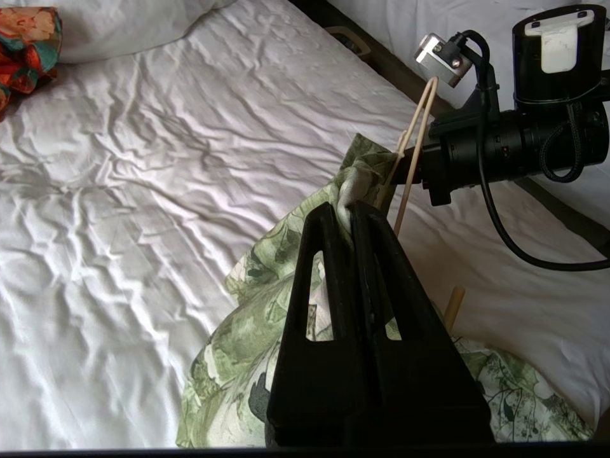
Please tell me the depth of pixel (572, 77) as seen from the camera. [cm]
Roughly 28.3 cm

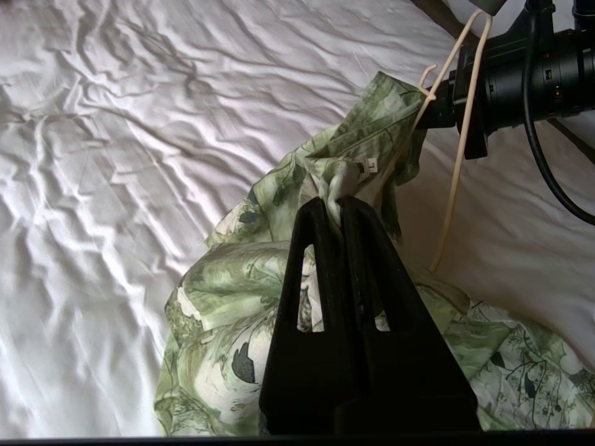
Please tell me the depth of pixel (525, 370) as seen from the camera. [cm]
Roughly 42.1 cm

